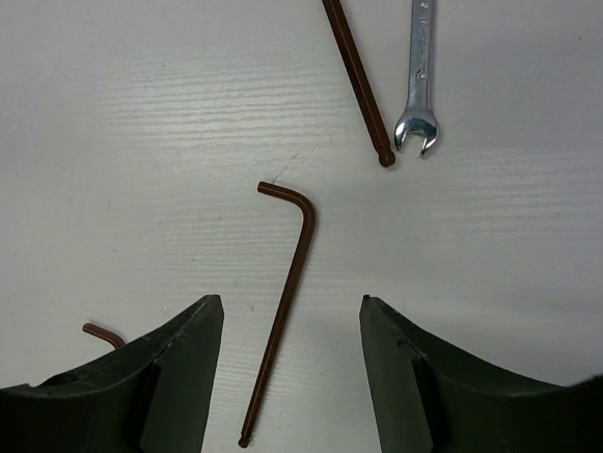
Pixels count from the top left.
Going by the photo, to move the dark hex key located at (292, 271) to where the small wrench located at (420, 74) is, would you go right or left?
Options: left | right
right

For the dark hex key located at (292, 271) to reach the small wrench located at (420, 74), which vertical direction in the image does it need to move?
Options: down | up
up

